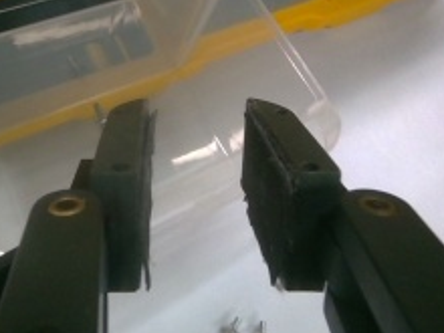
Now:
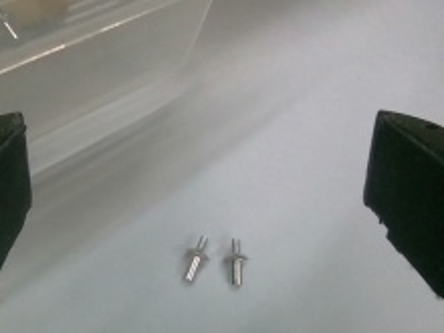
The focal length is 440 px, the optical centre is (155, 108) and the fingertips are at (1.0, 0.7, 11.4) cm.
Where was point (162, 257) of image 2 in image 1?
[204, 329]
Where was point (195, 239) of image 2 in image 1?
[230, 317]
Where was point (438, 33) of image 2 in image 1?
out of view
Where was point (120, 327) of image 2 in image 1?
out of view
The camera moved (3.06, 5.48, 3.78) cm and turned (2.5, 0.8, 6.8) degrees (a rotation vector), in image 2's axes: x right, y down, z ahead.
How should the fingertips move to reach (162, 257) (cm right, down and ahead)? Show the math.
In image 1: (204, 329)
Lens distortion: small
Corrected for the turn = (204, 329) rotated by (-2.5, -0.8, -6.8) degrees = (226, 346)
Shift in y = 346 - 257 = 89 px
Pixels from centre = 346 - 108 = 238 px
Depth = (focal length · move down - pixels from centre · move ahead) / shift = (440 · 5.48 - 238 · 3.78) / 89 = (2411.2 - 899.64) / 89 = 1511.56 / 89 = 17.0 cm
Right of the camera = (x - centre x) · depth / focal length = (162 - 155) · 17.0 / 440 = 0.3 cm
Down from the camera = (y - centre y) · depth / focal length = (257 - 108) · 17.0 / 440 = 5.8 cm
Offset = (right, down, depth) - fingertips = (0.3, 5.8, 17.0) - (1.0, 0.7, 11.4) = (-0.7, 5.1, 5.6) cm
Between the fingers? no
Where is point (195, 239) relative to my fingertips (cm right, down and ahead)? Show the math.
In image 1: (230, 317)
Lens distortion: small
Corrected for the turn = (230, 317) rotated by (-2.5, -0.8, -6.8) degrees = (251, 330)
Shift in y = 330 - 239 = 91 px
Pixels from centre = 330 - 108 = 222 px
Depth = (focal length · move down - pixels from centre · move ahead) / shift = (440 · 5.48 - 222 · 3.78) / 91 = (2411.2 - 839.16) / 91 = 1572.04 / 91 = 17.3 cm
Right of the camera = (x - centre x) · depth / focal length = (195 - 155) · 17.3 / 440 = 1.6 cm
Down from the camera = (y - centre y) · depth / focal length = (239 - 108) · 17.3 / 440 = 5.2 cm
Offset = (right, down, depth) - fingertips = (1.6, 5.2, 17.3) - (1.0, 0.7, 11.4) = (0.6, 4.5, 5.9) cm
Between the fingers? no
